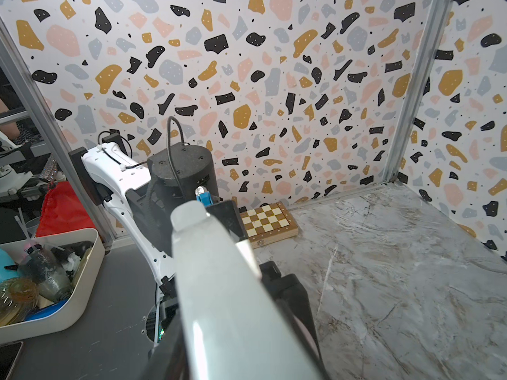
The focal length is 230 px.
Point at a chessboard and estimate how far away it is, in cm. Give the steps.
Pixel: (269, 222)
Edges: (264, 205), (275, 241)
Size in the image = √((275 − 264)² + (241 − 205)²) = 38 px
Physical size ≈ 12.0 cm
Depth = focal length × physical size ÷ size in the image = 230 × 12.0 ÷ 38 = 72.6 cm
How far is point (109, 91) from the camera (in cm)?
57.4
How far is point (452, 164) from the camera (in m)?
0.67
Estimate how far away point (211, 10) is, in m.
0.54
